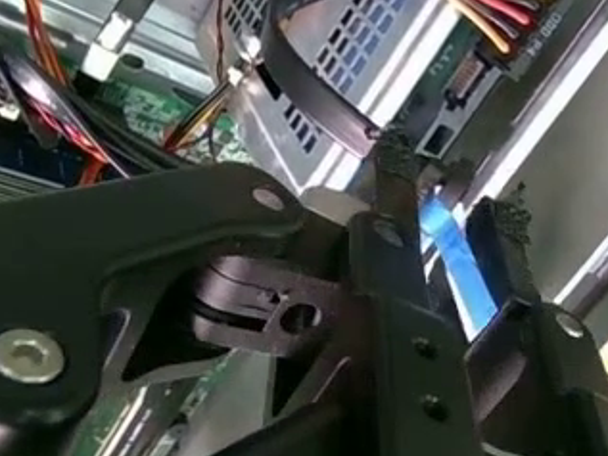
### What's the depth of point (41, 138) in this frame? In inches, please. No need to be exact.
10 inches.

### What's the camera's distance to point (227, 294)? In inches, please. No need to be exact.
4 inches.

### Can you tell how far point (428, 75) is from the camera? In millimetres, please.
189 millimetres.

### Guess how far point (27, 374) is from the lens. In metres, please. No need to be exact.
0.07 metres.

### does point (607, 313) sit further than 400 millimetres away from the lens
No.

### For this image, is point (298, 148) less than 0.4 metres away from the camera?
Yes.

